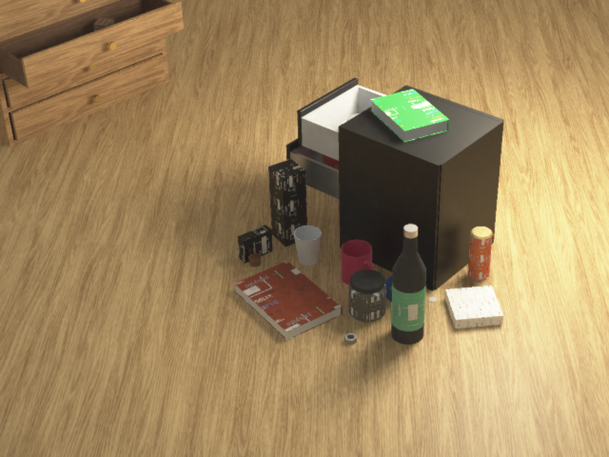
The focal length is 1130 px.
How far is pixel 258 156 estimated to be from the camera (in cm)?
332.3

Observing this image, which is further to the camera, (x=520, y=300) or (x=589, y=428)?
(x=520, y=300)

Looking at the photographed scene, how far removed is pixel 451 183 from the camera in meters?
2.635

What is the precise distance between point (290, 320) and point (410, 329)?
0.933ft

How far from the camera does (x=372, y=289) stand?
2.621 m

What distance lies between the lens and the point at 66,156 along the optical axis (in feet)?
11.001

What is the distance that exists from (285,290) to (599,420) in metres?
0.799

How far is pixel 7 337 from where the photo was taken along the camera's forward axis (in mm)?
2667

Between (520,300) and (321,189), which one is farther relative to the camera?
(321,189)

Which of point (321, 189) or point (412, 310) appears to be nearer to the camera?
point (412, 310)

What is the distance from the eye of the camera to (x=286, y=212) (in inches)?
113.52

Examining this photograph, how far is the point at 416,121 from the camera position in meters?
2.673

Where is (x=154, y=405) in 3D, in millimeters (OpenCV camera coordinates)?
(-327, 386, 2463)

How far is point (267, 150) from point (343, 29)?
88.2cm

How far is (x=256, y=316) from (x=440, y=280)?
1.512ft

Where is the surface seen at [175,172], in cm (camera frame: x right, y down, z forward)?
(-37.3, -16.1, 326.0)

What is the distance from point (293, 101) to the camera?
11.812ft
